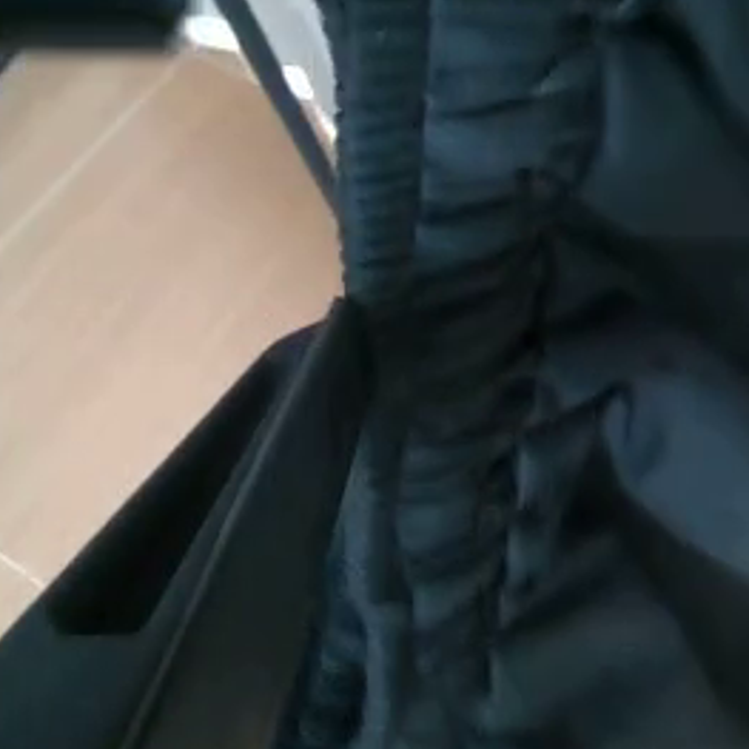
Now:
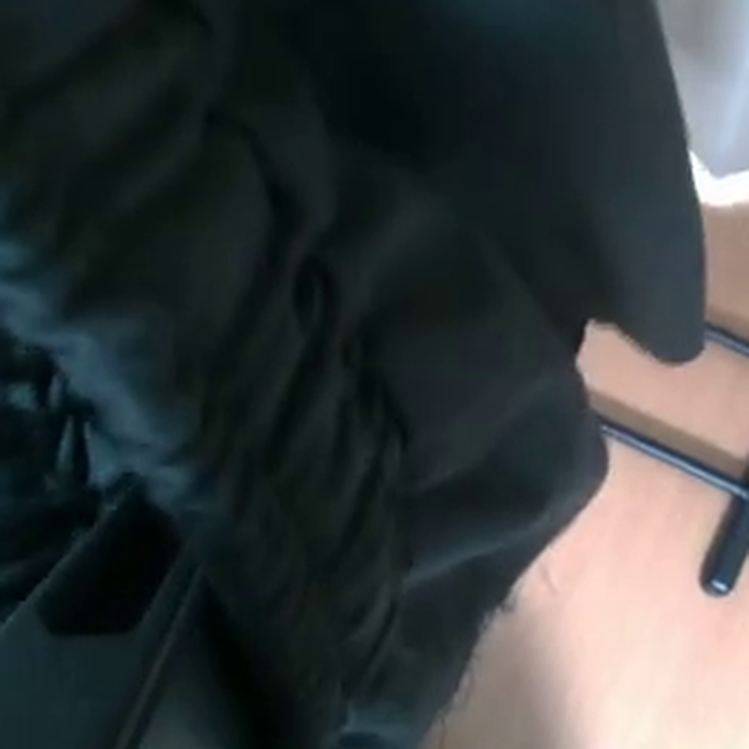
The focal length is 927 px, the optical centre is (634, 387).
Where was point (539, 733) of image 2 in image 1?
out of view
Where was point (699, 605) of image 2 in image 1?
out of view
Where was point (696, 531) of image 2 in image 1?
out of view
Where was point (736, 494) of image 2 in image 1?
out of view
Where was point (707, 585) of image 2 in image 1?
out of view
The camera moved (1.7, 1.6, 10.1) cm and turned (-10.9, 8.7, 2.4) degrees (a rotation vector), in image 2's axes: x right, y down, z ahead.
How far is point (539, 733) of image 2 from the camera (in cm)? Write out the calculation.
Match in image 1: out of view, so can't triangulate
Depth: about 105.7 cm
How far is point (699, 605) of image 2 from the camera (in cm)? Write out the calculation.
Match in image 1: out of view, so can't triangulate
Depth: about 110.5 cm
